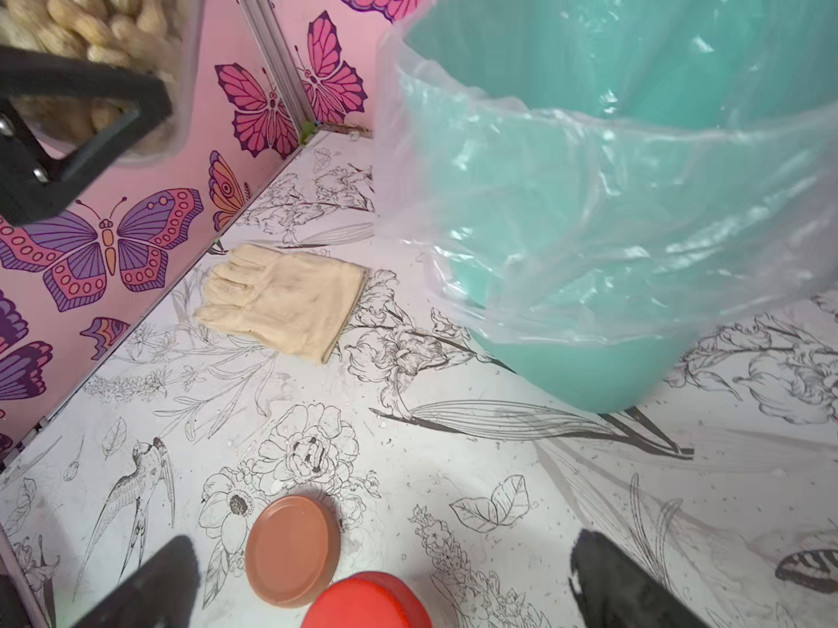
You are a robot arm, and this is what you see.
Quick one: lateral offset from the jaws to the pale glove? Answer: 0.143 m left.
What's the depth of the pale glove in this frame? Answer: 0.505 m.
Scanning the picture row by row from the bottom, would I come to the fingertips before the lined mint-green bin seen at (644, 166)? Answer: Yes.
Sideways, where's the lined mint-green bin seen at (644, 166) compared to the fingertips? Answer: 0.088 m right.
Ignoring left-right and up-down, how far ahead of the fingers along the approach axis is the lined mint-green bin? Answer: 0.081 m.
